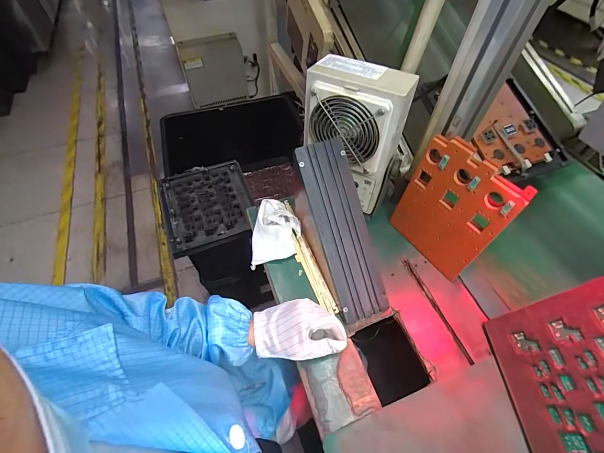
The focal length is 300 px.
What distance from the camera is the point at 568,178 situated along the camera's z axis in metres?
0.656

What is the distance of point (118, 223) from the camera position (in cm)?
169.6

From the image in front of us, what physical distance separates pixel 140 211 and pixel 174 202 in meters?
1.036

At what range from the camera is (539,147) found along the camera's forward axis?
0.635 meters

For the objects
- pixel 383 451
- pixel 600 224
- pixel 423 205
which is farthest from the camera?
pixel 600 224

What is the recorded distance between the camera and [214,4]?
1.482 m

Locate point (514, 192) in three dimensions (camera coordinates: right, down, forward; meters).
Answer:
(0.273, -0.044, 0.387)

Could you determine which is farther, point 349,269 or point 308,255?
point 308,255

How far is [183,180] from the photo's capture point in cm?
88.9

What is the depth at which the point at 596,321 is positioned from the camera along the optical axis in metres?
0.333

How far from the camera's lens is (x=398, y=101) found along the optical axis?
0.409 metres

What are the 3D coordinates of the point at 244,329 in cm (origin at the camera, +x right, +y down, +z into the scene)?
(-8.1, 14.6, 42.6)

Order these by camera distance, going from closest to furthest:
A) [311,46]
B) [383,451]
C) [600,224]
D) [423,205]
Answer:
1. [383,451]
2. [423,205]
3. [600,224]
4. [311,46]

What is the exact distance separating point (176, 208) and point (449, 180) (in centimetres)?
67.0

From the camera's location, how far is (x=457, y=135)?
43.5 cm

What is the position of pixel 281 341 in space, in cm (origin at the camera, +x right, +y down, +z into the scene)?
(-2.9, 16.0, 41.9)

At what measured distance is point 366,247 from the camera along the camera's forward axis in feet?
1.851

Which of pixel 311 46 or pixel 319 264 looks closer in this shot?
pixel 319 264

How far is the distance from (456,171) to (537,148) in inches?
13.64

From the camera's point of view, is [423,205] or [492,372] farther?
[423,205]

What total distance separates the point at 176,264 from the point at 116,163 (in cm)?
94.7

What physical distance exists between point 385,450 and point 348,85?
19.17 inches

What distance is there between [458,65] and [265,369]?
0.596 m
